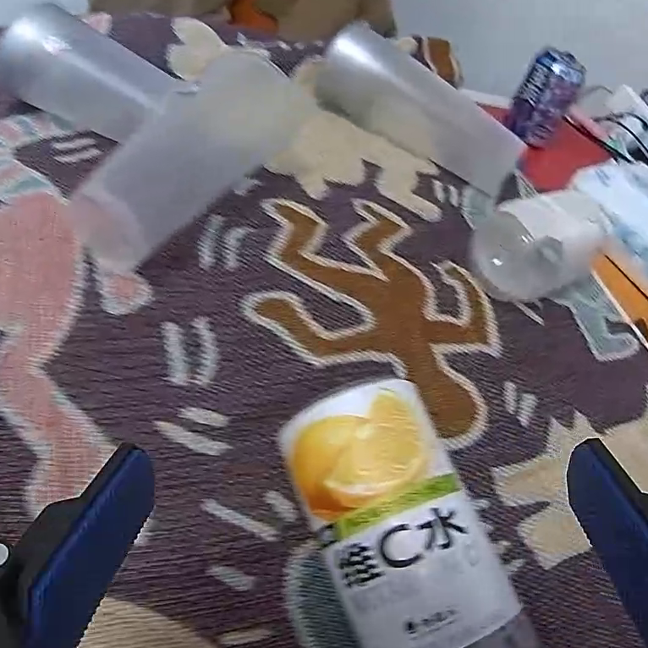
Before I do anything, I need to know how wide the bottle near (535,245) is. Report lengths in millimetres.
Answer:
Close to 69 millimetres.
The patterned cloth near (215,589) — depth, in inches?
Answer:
Estimated at 7.2 inches.
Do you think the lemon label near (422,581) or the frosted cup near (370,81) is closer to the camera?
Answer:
It's the lemon label.
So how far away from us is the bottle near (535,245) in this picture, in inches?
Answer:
12.6 inches from the camera.
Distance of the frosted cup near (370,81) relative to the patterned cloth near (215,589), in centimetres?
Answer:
Around 39.5 centimetres.
